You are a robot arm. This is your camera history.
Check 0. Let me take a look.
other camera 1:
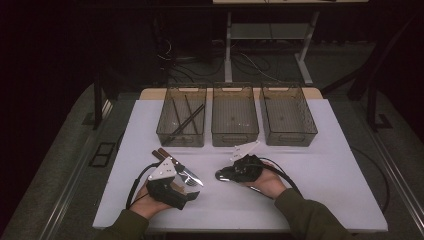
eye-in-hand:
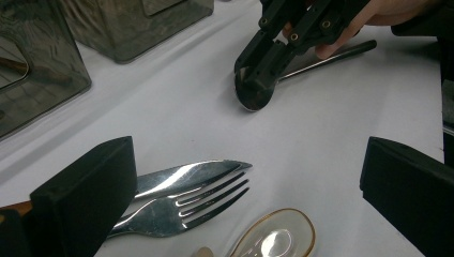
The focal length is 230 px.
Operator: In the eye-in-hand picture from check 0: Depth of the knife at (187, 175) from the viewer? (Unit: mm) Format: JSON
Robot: {"result_mm": 147}
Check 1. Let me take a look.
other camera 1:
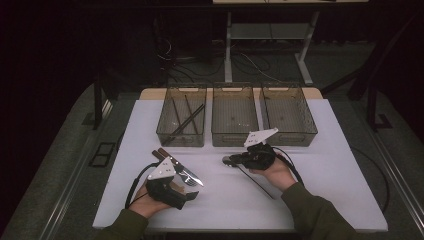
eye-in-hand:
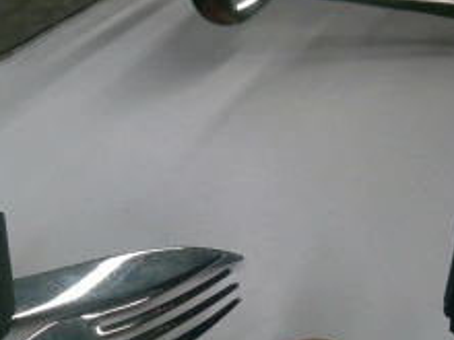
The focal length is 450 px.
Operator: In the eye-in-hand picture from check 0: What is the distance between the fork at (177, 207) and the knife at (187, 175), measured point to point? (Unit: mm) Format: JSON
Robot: {"result_mm": 22}
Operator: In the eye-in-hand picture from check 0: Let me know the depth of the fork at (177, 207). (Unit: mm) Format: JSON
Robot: {"result_mm": 133}
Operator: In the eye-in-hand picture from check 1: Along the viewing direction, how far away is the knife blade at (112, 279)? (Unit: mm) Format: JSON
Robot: {"result_mm": 141}
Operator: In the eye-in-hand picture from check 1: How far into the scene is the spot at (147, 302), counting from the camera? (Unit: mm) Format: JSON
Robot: {"result_mm": 136}
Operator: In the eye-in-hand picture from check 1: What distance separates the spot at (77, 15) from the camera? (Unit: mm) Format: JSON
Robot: {"result_mm": 245}
